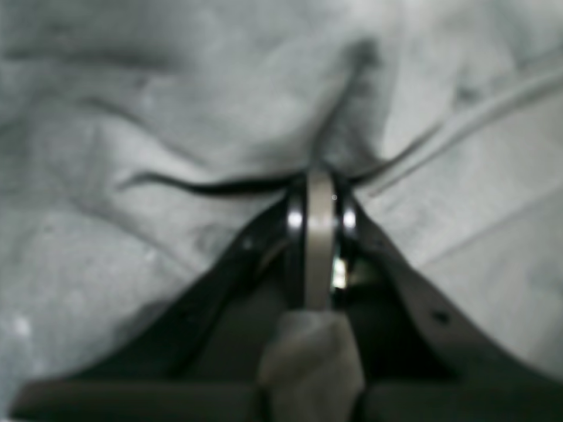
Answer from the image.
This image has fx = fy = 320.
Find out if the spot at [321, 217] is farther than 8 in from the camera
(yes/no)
no
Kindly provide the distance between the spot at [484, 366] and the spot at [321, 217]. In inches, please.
2.2
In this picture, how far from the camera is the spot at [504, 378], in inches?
1.9
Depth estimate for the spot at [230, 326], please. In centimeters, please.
6.9
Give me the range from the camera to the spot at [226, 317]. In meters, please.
0.067
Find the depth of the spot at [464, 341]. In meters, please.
0.055
